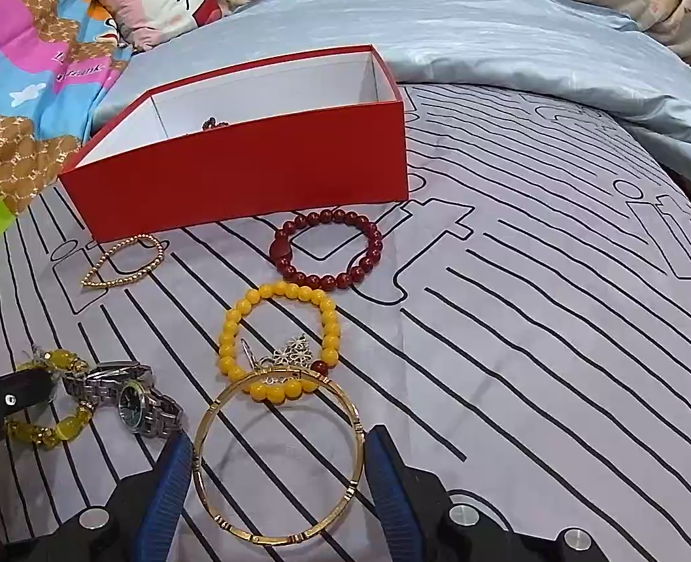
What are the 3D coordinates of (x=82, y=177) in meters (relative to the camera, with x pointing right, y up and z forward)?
(-0.168, 0.075, 0.220)

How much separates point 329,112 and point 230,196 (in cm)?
8.3

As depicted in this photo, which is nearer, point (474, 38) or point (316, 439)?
point (316, 439)

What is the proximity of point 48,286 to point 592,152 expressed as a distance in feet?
1.459

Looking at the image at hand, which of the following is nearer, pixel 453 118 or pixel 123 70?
pixel 453 118

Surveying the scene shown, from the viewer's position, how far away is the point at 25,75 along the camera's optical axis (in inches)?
18.25

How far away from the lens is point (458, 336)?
0.574 ft

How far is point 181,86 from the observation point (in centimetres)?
34.9

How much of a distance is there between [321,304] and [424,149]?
0.561 feet

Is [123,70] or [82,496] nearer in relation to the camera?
[82,496]

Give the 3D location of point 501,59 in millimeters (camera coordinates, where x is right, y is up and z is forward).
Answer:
(183, 253, 386)

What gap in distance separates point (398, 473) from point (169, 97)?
0.401 m

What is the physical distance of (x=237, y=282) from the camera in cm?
21.3

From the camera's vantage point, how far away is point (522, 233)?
0.719 ft

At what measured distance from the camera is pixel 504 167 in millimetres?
271

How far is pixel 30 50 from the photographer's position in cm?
49.0

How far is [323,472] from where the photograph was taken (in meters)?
0.138

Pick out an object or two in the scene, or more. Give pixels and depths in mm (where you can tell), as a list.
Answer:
- bedspread (571, 358): 159 mm
- gold bangle (277, 460)
